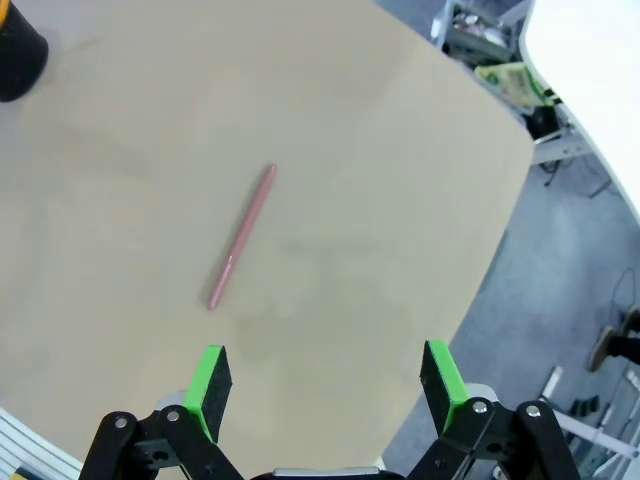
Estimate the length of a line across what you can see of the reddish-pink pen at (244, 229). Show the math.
Actual size ~ 14.1 cm
Opposite edges: (209, 309), (274, 165)
Apparent size = sqrt((274 - 209)**2 + (309 - 165)**2) = 158 px
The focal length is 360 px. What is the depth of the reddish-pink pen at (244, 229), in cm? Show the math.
Distance = focal length * actual size / apparent size = 360 * 14.1 / 158 = 32.1 cm
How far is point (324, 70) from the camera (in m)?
0.330
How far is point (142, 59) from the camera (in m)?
0.286
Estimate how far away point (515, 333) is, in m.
1.551
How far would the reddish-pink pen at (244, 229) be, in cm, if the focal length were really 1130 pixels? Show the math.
Distance = focal length * actual size / apparent size = 1130 * 14.1 / 158 = 100.8 cm
